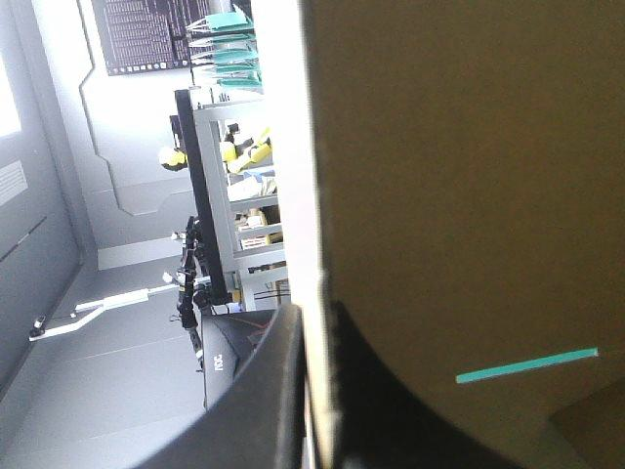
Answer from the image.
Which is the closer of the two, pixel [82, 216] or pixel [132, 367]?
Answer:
pixel [132, 367]
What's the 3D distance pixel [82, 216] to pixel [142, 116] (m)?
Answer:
1.03
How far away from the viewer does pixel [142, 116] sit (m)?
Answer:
4.10
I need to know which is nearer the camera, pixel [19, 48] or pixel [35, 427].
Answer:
pixel [35, 427]
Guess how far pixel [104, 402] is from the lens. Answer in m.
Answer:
3.35
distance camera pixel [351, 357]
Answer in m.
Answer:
0.09
